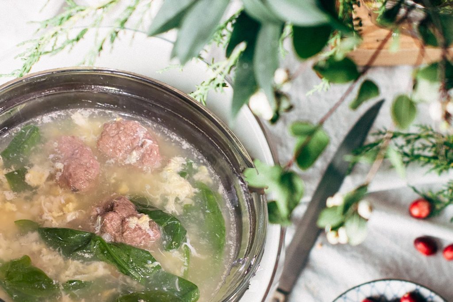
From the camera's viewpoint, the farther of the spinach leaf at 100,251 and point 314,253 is point 314,253.
